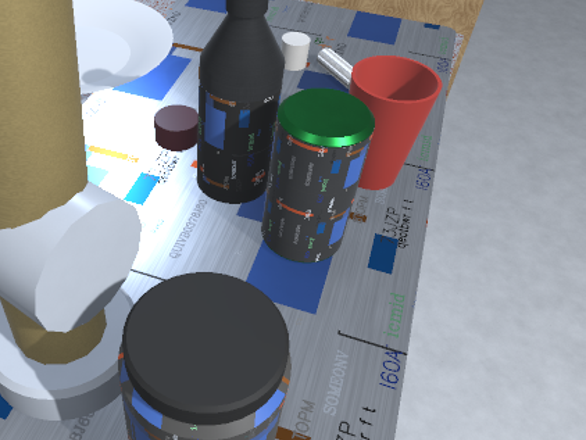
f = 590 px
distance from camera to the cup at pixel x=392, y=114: 48 centimeters.
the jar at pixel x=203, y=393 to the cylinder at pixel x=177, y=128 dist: 35 centimeters.
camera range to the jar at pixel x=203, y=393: 24 centimeters.
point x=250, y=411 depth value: 25 centimeters.
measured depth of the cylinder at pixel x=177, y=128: 54 centimeters.
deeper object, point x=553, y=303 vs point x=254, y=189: Point x=553, y=303.
